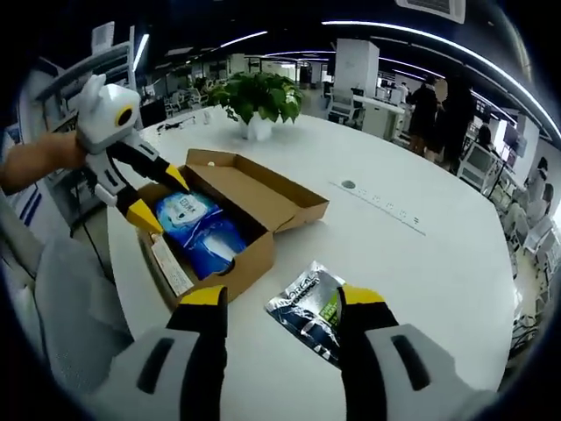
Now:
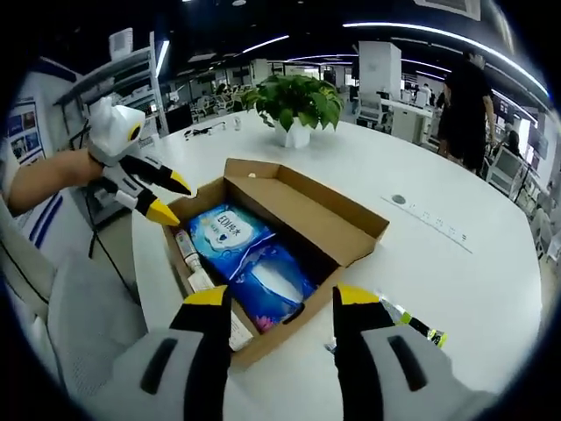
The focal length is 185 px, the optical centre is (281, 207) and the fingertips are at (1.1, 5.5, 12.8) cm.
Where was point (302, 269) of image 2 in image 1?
[241, 237]
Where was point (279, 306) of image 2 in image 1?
[220, 266]
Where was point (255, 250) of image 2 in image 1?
[207, 224]
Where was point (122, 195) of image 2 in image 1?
[101, 190]
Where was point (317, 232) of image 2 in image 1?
[257, 208]
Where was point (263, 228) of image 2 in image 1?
[213, 206]
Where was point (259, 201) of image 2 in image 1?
[213, 184]
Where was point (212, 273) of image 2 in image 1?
[171, 243]
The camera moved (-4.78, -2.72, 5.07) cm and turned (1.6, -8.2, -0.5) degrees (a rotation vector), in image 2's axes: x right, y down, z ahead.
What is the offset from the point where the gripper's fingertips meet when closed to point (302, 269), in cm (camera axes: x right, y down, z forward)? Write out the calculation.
Same point in image 1: (241, 237)
Lens distortion: too large to triangulate
Depth by eye: about 22.2 cm
Right of the camera: about 2.7 cm
Down from the camera: about 7.8 cm
Offset = (right, down, depth) - fingertips = (2.7, 7.8, 22.2) - (1.1, 5.5, 12.8) = (1.6, 2.3, 9.4) cm
Would the fingertips close on that exact spot? no
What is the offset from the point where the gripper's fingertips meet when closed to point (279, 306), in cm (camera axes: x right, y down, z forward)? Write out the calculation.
Same point in image 1: (220, 266)
Lens distortion: too large to triangulate
Depth by eye: about 19.6 cm
Right of the camera: about -0.2 cm
Down from the camera: about 11.7 cm
Offset = (right, down, depth) - fingertips = (-0.2, 11.7, 19.6) - (1.1, 5.5, 12.8) = (-1.3, 6.2, 6.8) cm
Would the fingertips close on that exact spot? no
